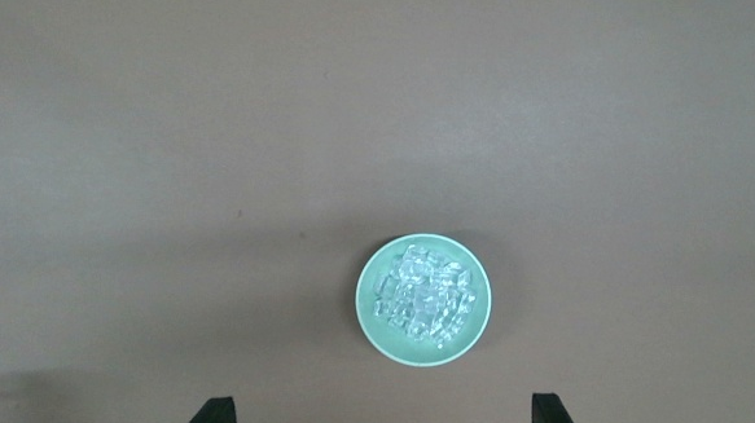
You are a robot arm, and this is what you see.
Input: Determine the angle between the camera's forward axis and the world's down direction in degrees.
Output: Approx. 6 deg
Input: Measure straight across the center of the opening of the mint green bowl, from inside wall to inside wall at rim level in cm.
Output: Approx. 13 cm
